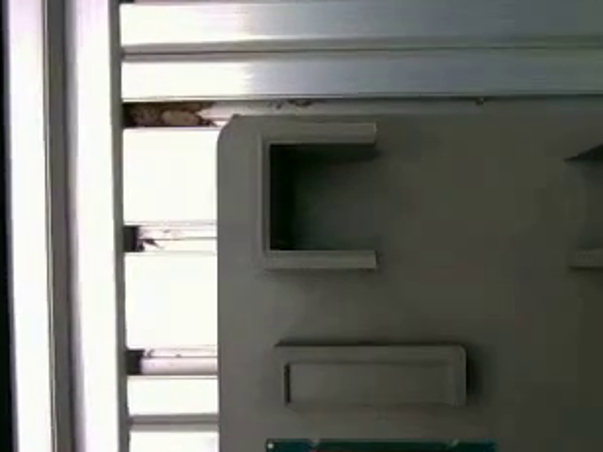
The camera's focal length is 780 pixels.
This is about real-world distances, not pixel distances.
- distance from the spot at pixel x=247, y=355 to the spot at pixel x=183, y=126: 7.7 centimeters
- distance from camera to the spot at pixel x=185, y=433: 24.8 centimeters
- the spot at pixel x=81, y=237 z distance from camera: 25.3 centimeters
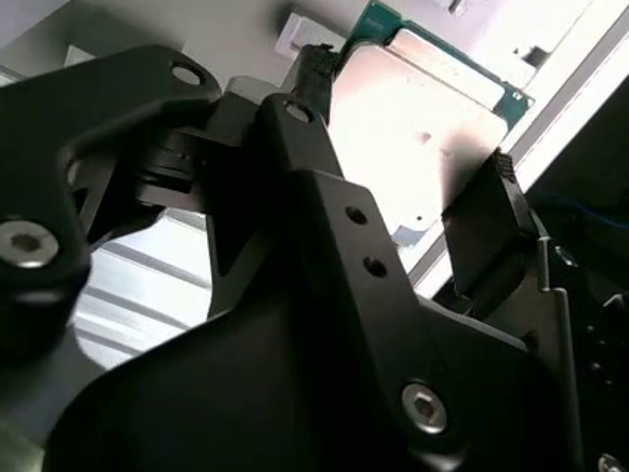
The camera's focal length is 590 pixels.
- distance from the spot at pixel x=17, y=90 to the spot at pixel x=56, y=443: 5.1 centimeters
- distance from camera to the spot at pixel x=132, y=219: 10.6 centimeters
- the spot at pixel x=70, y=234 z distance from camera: 6.9 centimeters
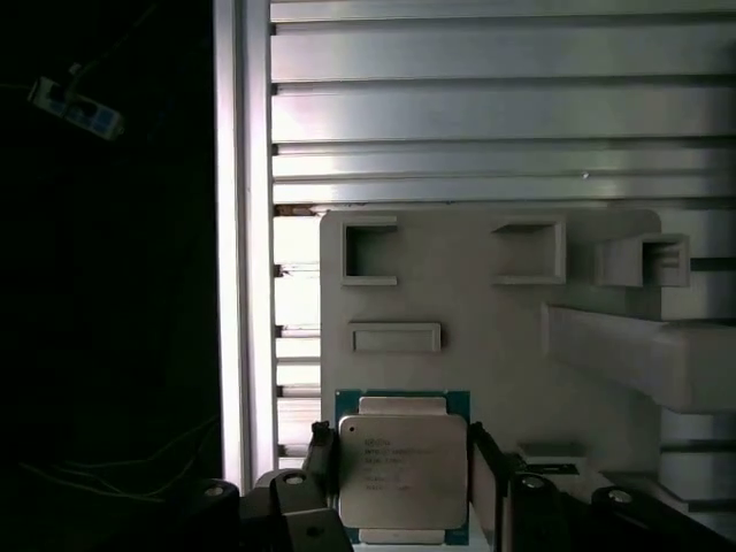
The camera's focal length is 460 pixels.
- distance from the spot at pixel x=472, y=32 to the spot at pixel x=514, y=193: 10.8 centimeters
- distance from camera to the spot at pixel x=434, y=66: 29.4 centimeters
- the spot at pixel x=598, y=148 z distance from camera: 29.3 centimeters
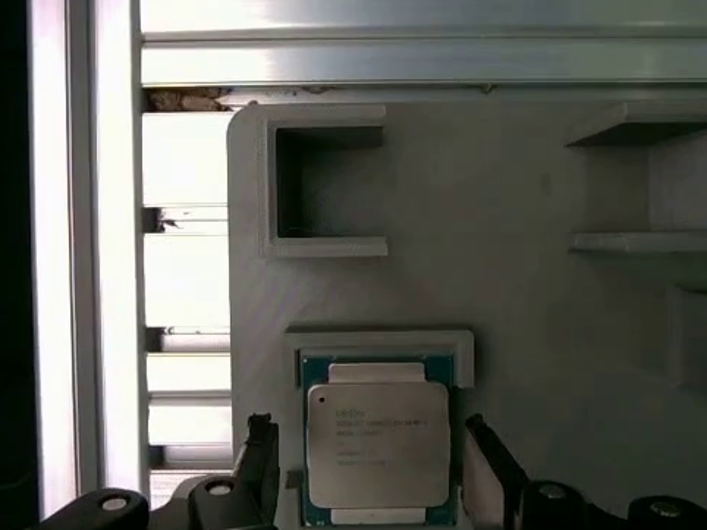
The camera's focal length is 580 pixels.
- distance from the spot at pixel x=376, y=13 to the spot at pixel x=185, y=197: 8.8 centimeters
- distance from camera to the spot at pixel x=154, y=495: 19.6 centimeters
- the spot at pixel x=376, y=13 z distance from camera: 18.9 centimeters
